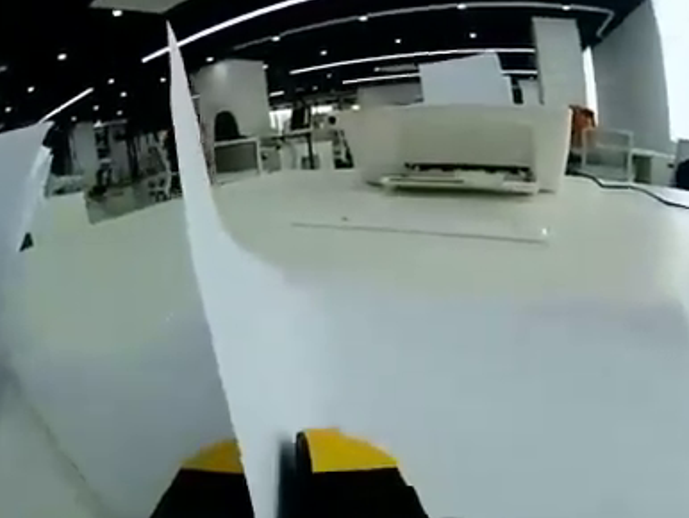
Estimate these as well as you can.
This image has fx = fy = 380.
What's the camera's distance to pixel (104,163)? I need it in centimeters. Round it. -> 431 centimeters
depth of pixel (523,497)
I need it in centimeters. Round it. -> 9 centimeters
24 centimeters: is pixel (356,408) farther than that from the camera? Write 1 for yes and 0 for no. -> 0
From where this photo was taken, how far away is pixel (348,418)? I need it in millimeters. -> 142 millimeters
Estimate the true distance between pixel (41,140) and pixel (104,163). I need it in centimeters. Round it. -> 531 centimeters
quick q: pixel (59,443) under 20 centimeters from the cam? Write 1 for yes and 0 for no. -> 1
